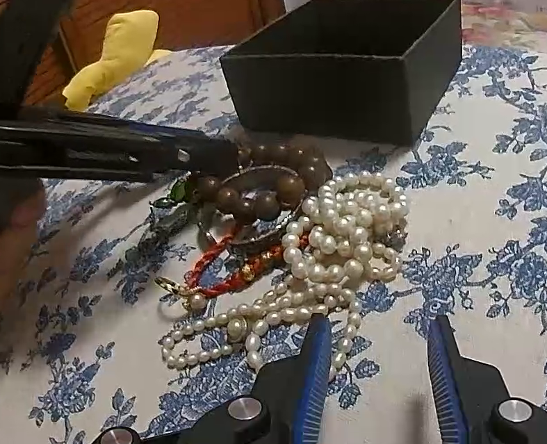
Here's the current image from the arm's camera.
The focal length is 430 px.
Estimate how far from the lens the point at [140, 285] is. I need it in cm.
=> That's 21.7 centimetres.
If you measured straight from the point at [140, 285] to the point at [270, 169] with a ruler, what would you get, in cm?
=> Close to 9.4 centimetres.
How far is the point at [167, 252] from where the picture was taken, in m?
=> The camera is 0.229 metres from the point at [167, 252].
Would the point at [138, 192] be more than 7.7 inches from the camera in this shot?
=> yes
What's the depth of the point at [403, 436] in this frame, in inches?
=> Approximately 4.9 inches.
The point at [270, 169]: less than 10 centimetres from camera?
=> no
